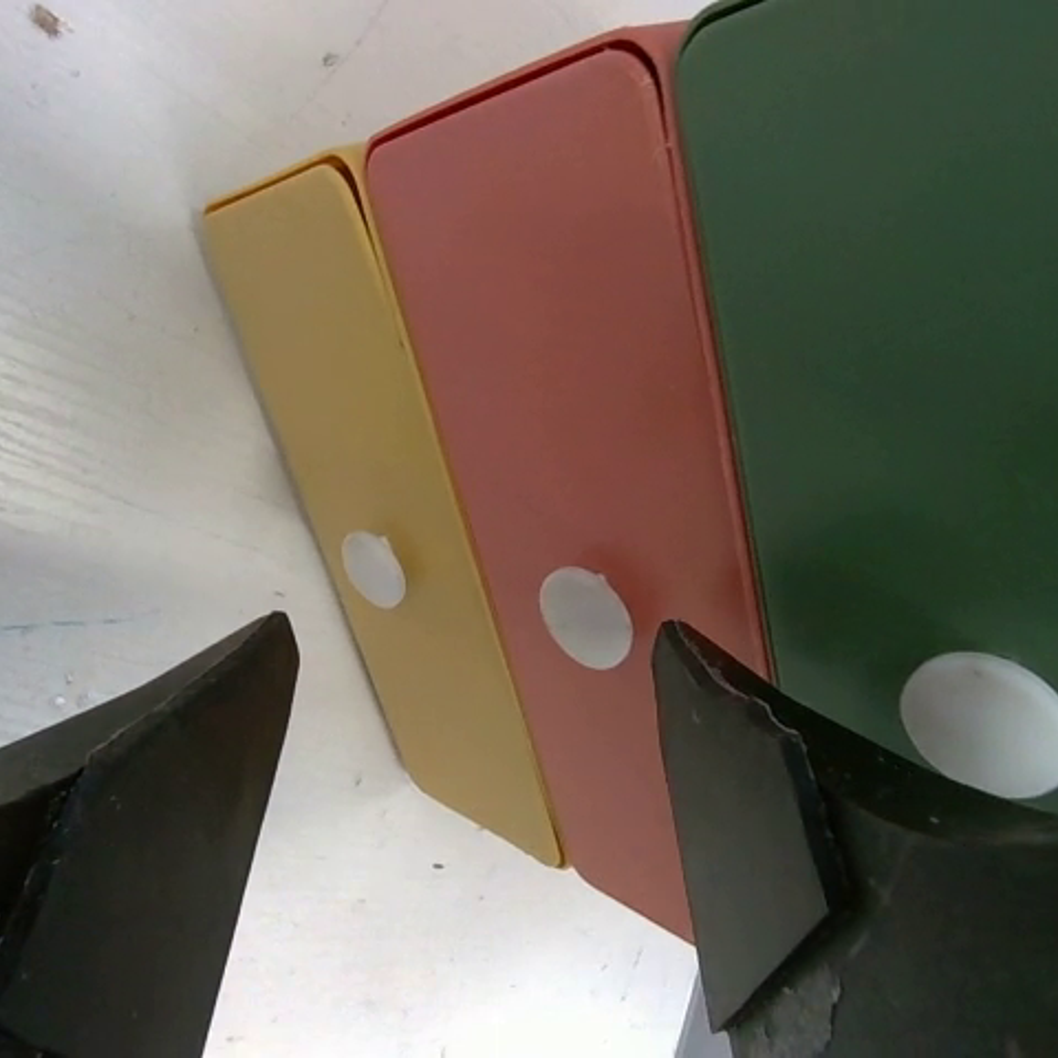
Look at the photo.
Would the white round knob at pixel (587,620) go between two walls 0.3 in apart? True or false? False.
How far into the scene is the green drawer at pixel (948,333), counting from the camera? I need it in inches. 3.8 in.
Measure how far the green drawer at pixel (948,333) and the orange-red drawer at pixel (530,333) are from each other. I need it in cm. 7.0 cm.
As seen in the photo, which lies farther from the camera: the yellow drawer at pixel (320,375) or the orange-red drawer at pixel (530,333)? The yellow drawer.
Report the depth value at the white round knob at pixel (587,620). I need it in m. 0.167 m.
